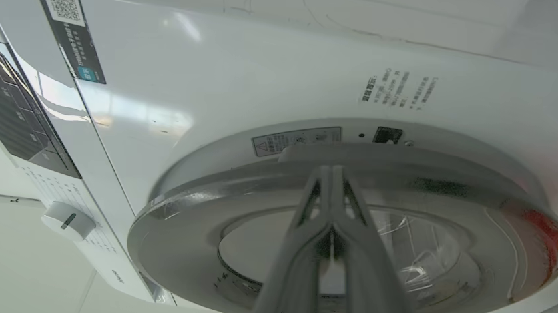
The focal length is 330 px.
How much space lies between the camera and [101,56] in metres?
0.227

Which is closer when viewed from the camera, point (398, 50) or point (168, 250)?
point (398, 50)

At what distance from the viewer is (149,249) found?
34.3 centimetres

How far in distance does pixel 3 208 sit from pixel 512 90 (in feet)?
5.909

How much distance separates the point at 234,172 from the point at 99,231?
0.939 feet

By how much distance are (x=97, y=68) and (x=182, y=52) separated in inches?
2.43

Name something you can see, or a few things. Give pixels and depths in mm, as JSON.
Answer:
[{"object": "dark control panel", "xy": [2, 102], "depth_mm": 275}, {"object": "door", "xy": [195, 222], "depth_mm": 302}, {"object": "white knob", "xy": [68, 220], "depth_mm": 403}]

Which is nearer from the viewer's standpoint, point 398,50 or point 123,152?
point 398,50

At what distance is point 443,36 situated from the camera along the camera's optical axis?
0.677ft

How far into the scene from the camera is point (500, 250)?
11.04 inches

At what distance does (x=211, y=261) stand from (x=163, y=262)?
0.193ft

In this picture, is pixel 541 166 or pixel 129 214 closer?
pixel 541 166

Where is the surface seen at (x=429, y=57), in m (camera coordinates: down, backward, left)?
(-0.064, -0.199, -0.095)

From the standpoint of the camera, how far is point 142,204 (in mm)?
364

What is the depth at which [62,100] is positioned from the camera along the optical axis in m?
0.262

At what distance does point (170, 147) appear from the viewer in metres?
0.288

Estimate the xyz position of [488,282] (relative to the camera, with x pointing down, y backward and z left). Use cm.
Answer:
(15.3, -36.4, -25.1)

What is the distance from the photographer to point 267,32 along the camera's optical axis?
0.658ft
